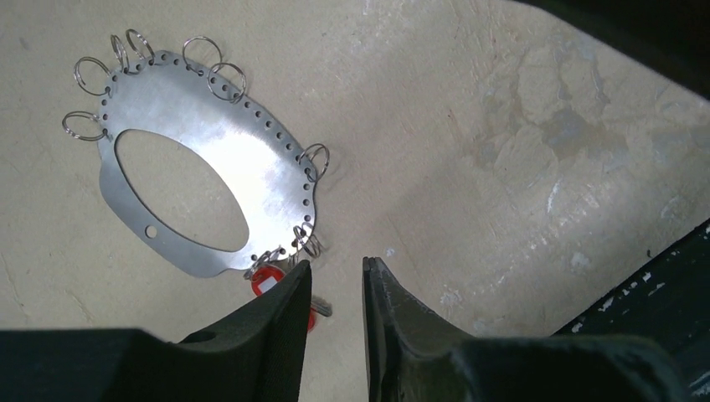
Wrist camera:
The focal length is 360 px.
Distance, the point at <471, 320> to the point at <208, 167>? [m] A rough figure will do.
0.19

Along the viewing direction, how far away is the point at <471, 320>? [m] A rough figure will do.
0.21

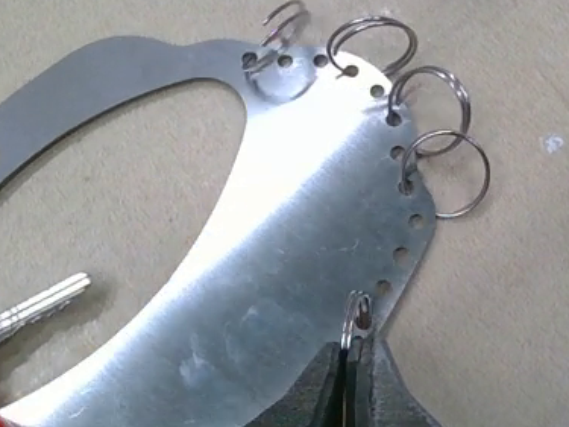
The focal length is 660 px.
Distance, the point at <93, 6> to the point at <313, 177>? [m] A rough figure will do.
0.08

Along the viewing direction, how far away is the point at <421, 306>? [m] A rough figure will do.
0.16

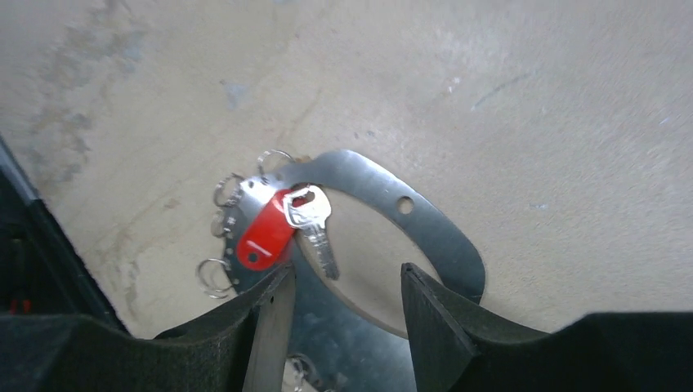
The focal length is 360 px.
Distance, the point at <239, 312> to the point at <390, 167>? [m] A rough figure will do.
0.12

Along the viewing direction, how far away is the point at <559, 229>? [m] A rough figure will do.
0.16

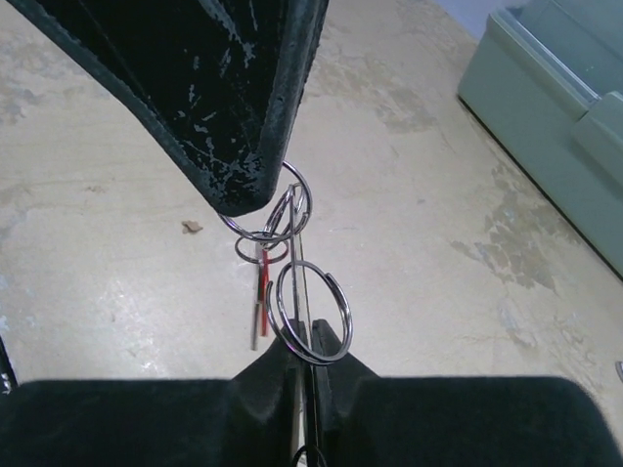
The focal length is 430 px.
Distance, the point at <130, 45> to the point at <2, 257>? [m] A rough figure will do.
0.30

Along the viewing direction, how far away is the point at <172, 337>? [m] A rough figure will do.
0.30

